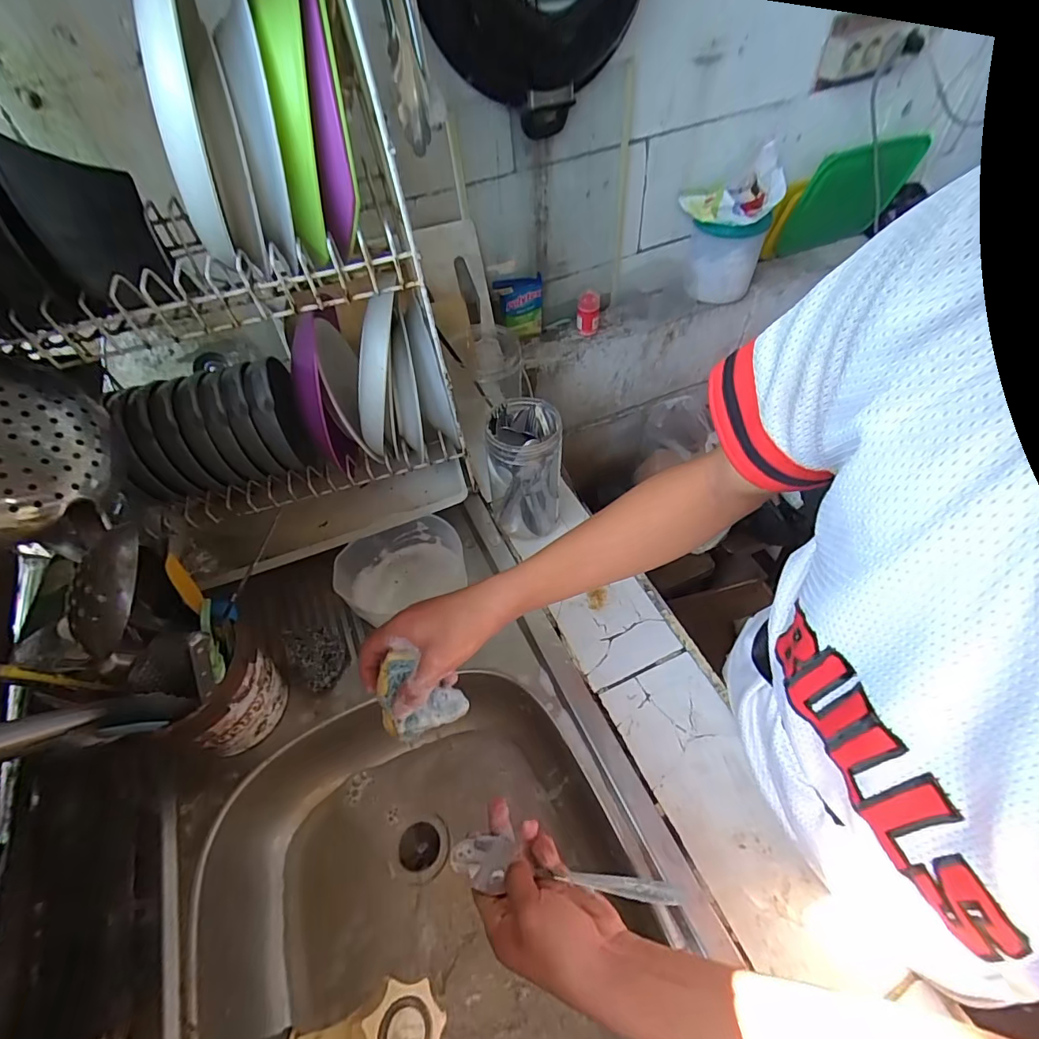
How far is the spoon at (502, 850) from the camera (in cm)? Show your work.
Edge pixels: (453, 869), (665, 883)
Physical size across the view ≈ 16.4 cm
Apparent size = √((665 − 453)² + (883 − 869)²) = 212 px
Focal length ≈ 490 px
Distance from the camera = focal length × physical size / apparent size = 490 × 16.4 / 212 = 37.9 cm
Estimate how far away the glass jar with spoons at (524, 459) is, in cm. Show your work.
Edge pixels: (524, 397), (524, 538)
Physical size across the view ≈ 17.5 cm
Apparent size = 538 − 397 = 141 px
Distance from the camera = focal length × physical size / apparent size = 490 × 17.5 / 141 = 60.8 cm
